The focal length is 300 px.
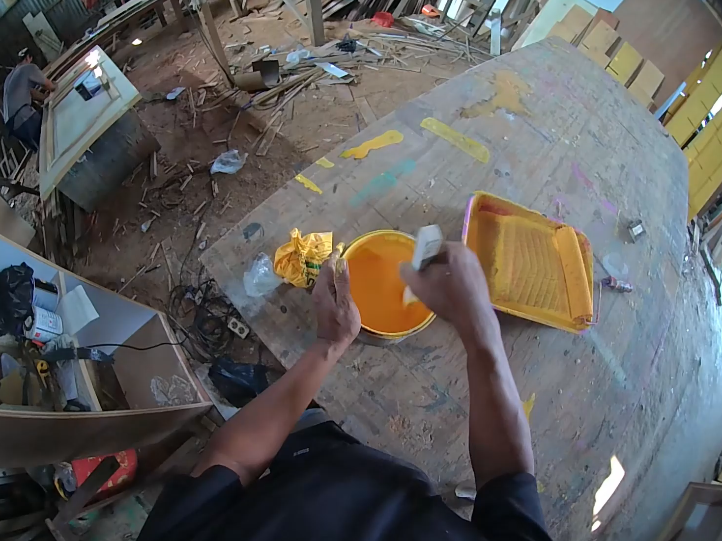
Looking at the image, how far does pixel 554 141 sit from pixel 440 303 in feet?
3.075

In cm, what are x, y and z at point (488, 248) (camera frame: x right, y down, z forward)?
(31.4, -5.8, 69.6)

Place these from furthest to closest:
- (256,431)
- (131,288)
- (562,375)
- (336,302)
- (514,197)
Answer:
1. (131,288)
2. (514,197)
3. (562,375)
4. (336,302)
5. (256,431)

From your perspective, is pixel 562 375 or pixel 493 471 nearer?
pixel 493 471

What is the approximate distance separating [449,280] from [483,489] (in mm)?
288

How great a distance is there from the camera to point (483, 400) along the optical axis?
32.2 cm

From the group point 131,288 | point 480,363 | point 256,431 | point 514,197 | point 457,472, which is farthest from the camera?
point 131,288

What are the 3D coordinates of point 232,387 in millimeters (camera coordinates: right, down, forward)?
(-602, 546, 1251)

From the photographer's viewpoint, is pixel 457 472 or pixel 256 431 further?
pixel 457 472

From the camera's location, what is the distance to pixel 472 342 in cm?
31.3

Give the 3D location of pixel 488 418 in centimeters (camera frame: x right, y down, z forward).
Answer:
(16.0, 18.0, 31.8)

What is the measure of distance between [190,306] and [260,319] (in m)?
1.024

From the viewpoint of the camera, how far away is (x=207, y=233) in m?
1.565

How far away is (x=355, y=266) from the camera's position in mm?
609

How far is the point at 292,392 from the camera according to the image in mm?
401

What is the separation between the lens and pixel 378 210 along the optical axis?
735 millimetres

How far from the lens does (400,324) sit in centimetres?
56.7

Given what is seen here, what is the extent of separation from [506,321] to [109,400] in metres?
2.050

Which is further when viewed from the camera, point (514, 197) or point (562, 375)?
point (514, 197)

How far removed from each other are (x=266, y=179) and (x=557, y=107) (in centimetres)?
156.2

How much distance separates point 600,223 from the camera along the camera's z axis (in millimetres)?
745

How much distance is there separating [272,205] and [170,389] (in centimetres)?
115.3

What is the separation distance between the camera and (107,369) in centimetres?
124.5
